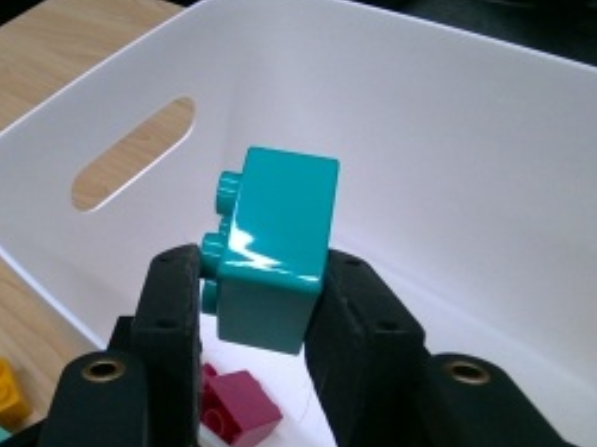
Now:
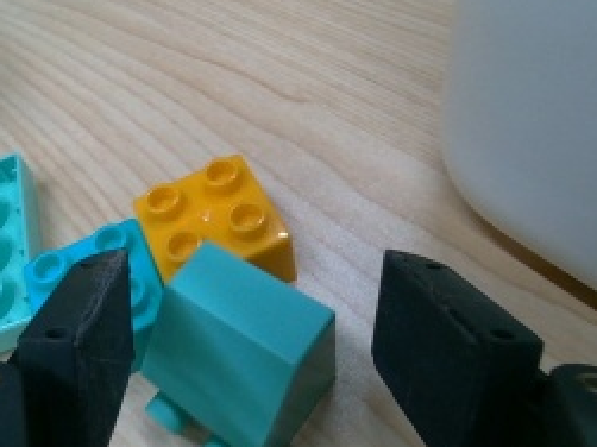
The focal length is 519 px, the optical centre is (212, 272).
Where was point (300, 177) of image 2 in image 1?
[42, 358]
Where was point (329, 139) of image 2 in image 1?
[59, 335]
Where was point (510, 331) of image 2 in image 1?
on the gripper
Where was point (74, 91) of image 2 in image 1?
out of view
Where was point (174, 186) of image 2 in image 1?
out of view
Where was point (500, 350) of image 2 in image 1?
on the gripper
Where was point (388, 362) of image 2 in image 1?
on the gripper
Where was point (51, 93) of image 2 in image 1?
out of view
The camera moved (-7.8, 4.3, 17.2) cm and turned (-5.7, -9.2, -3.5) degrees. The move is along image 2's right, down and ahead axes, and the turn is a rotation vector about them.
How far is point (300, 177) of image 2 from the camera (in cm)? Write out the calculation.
In image 1: (42, 358)
Lens distortion: small
Without the rotation = (42, 358) rotated by (5.7, 9.2, 3.5) degrees = (129, 296)
Parallax in x = 129 − 300 = -171 px
Pixels from centre = 129 − 212 = -83 px
Depth = (focal length × move right − pixels from centre × move ahead) / parallax = (519 × (-7.8) − (-83) × 17.2) / (-171) = (-4048.2 − (-1427.6)) / (-171) = -2620.6 / (-171) = 15.3 cm
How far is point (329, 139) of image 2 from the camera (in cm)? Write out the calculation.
In image 1: (59, 335)
Lens distortion: small
Without the rotation = (59, 335) rotated by (5.7, 9.2, 3.5) degrees = (145, 275)
Parallax in x = 145 − 329 = -184 px
Pixels from centre = 145 − 212 = -67 px
Depth = (focal length × move right − pixels from centre × move ahead) / parallax = (519 × (-7.8) − (-67) × 17.2) / (-184) = (-4048.2 − (-1152.4)) / (-184) = -2895.8 / (-184) = 15.7 cm
